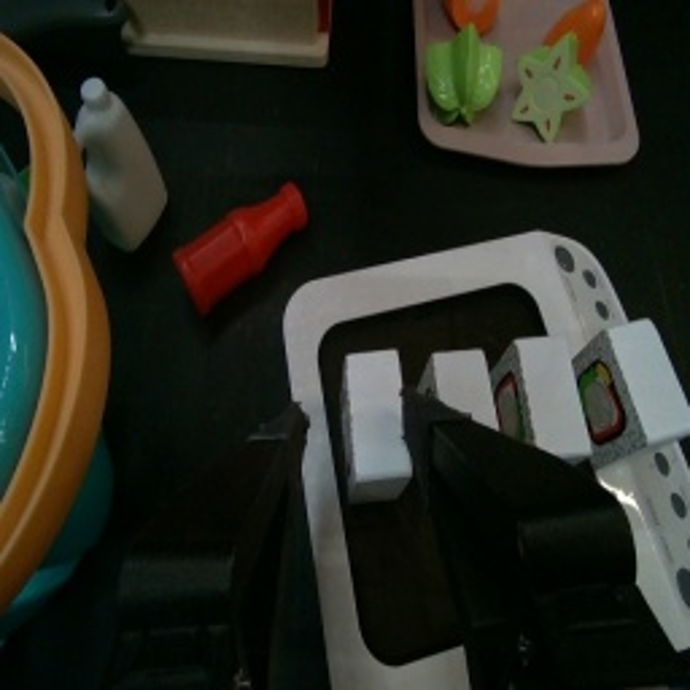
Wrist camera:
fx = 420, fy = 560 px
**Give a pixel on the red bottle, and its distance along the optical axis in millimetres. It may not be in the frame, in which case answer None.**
(243, 246), 222 mm

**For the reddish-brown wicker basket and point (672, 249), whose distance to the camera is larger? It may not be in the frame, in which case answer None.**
None

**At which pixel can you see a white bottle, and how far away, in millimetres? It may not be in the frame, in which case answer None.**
(114, 165), 214 mm

